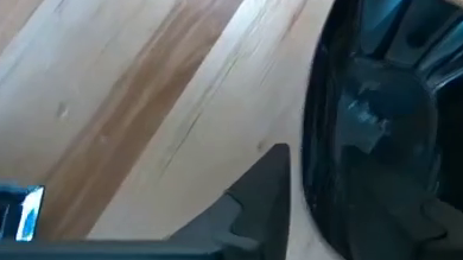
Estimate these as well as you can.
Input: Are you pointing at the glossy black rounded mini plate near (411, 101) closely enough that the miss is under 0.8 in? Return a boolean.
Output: false
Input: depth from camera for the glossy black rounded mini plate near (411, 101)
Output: around 5.0 in
